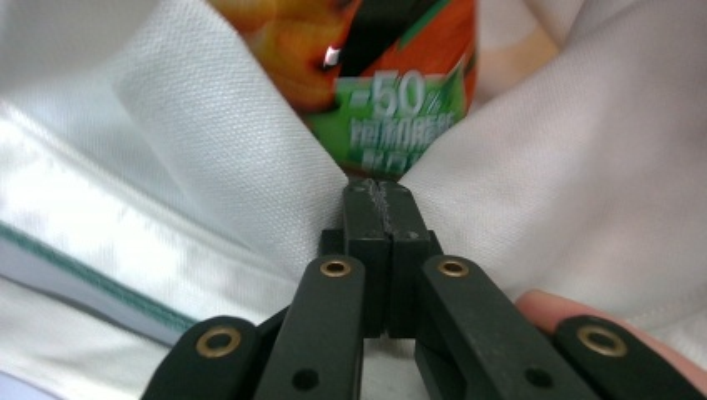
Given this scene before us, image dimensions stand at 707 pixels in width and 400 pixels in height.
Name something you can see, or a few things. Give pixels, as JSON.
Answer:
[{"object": "snack packet", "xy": [392, 82]}]

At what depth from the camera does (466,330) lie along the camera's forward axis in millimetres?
57

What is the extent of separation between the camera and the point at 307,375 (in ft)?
0.164

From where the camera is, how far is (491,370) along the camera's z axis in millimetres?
50

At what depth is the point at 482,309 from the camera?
0.199ft

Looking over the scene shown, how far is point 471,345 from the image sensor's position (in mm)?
55

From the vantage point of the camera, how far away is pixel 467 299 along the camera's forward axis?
0.063m

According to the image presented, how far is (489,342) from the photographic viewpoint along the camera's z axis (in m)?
0.055
